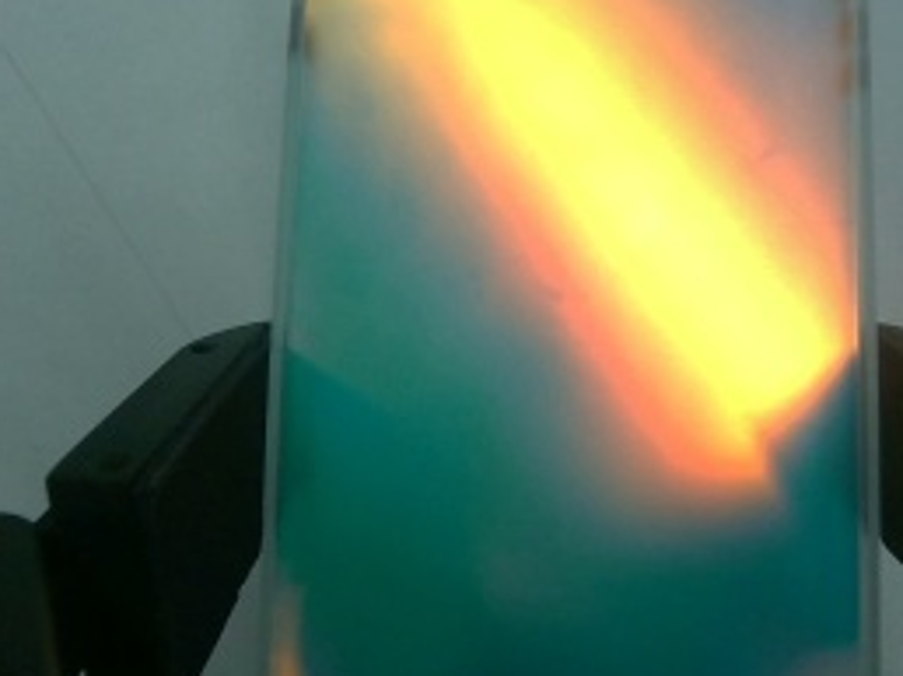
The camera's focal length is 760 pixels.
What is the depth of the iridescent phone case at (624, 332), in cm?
8.2
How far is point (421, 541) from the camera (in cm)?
7.9
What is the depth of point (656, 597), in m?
0.08
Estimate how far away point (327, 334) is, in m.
0.08
